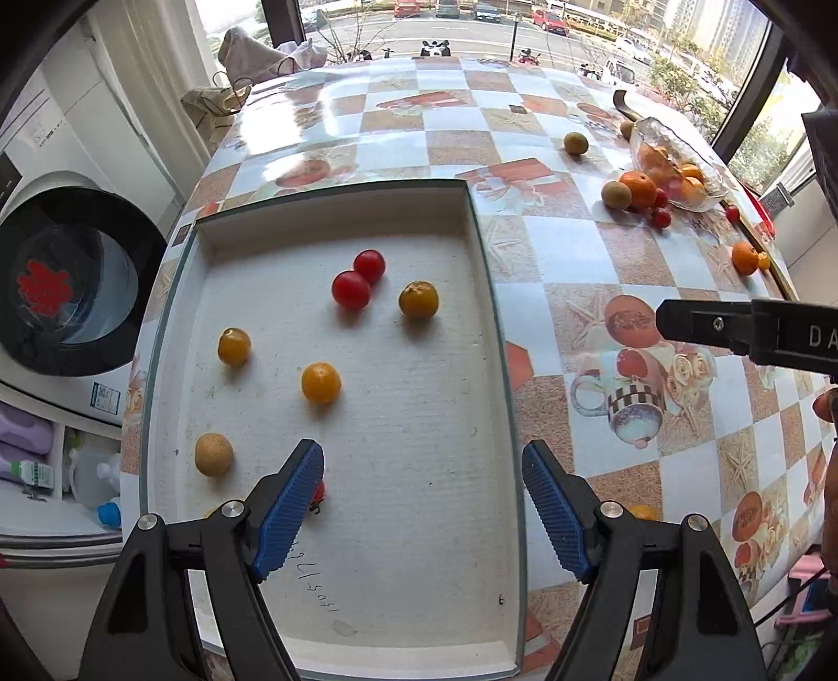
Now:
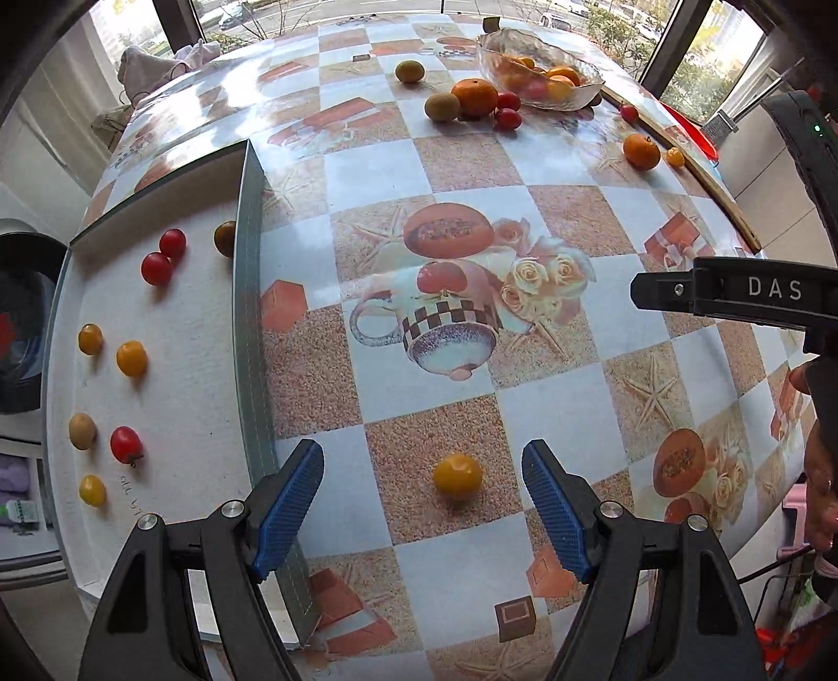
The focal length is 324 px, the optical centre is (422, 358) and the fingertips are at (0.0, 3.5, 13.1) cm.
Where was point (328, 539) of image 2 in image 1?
[539, 575]
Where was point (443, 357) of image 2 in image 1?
[631, 429]
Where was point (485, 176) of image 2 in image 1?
[652, 274]
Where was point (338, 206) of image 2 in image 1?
[549, 277]
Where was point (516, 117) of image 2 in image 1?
[667, 217]
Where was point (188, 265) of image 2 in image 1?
[386, 295]
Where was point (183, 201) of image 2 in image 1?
[370, 220]
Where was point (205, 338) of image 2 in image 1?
[423, 383]
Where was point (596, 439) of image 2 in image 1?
[707, 497]
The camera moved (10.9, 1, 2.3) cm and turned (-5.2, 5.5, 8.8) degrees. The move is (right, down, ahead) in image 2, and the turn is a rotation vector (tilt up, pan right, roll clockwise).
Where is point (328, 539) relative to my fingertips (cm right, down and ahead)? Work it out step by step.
Same point in image 1: (539, 575)
Lens distortion: too large to triangulate
Depth by eye ≈ 13.6 cm
Right of the camera ≈ -4.6 cm
Down from the camera ≈ 8.9 cm
Offset = (right, down, depth) - fingertips = (-4.6, 8.9, 13.6) - (0.0, 3.5, 13.1) = (-4.6, 5.4, 0.5) cm
Is that point where the fingertips would close? no
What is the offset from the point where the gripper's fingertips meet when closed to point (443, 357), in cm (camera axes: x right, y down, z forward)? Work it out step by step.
Same point in image 1: (631, 429)
Lens distortion: too large to triangulate
Depth by eye ≈ 16.0 cm
Right of the camera = (x - centre x) * depth / focal length = (443 - 422) * 16.0 / 324 = 1.0 cm
Down from the camera = (y - centre y) * depth / focal length = (357 - 358) * 16.0 / 324 = 0.0 cm
Offset = (right, down, depth) - fingertips = (1.0, 0.0, 16.0) - (0.0, 3.5, 13.1) = (1.0, -3.5, 2.9) cm
Is that point where the fingertips would close? no
